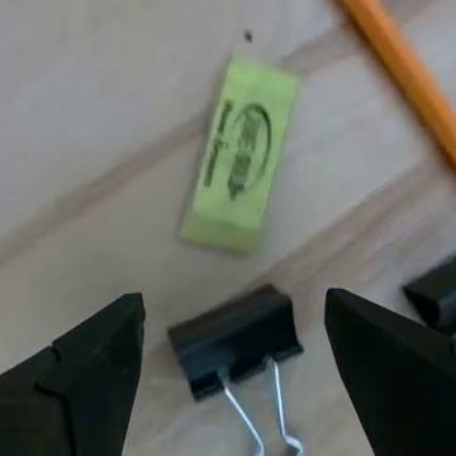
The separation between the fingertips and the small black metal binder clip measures 0.4 inches.
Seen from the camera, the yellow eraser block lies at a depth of 4.2 inches.
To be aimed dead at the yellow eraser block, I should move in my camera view up.
